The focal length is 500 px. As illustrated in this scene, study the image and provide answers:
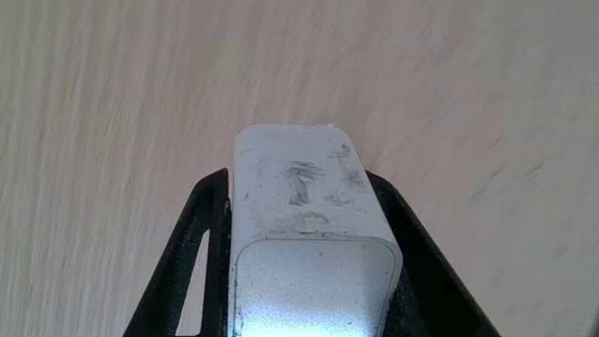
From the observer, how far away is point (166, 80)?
0.674 feet

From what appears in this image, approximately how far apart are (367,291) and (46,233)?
160 mm

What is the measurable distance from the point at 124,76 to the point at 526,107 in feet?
0.64

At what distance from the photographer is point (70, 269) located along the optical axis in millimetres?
203

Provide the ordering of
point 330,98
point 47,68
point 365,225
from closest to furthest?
point 365,225, point 47,68, point 330,98

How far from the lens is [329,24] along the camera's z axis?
0.737 ft

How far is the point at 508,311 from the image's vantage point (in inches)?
10.89

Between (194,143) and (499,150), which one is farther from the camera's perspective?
(499,150)

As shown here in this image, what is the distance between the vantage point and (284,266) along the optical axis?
87 millimetres

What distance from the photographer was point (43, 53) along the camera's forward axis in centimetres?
18.9

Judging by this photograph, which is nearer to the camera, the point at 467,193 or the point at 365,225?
the point at 365,225

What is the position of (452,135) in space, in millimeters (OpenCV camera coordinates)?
(73, -15, 252)

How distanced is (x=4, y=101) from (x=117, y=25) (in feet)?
0.17

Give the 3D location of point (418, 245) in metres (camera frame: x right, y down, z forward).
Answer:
(0.024, 0.016, 0.105)

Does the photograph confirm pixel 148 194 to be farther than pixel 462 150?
No

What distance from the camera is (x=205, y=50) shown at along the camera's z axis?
209 mm

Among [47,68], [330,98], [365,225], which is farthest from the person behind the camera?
[330,98]

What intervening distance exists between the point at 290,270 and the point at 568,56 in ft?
0.75

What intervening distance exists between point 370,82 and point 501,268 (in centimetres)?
12.5

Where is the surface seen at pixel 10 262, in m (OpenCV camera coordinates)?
(-0.122, 0.039, 0.195)

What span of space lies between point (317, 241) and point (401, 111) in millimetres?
167

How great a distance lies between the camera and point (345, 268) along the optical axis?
0.09 m

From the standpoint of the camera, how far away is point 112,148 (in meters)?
0.20
